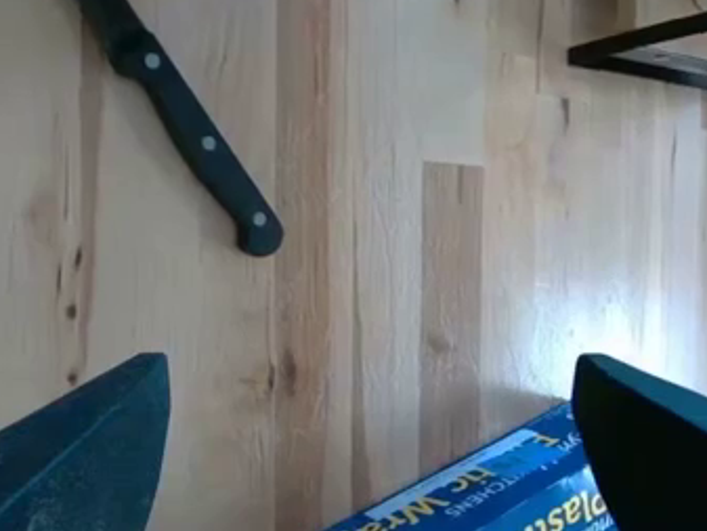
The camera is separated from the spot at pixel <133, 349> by 27.7 cm.
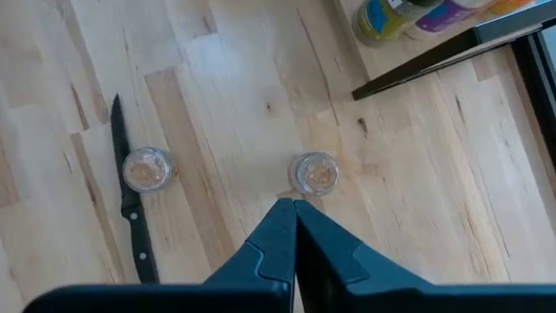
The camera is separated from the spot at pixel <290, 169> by 35.4 cm.
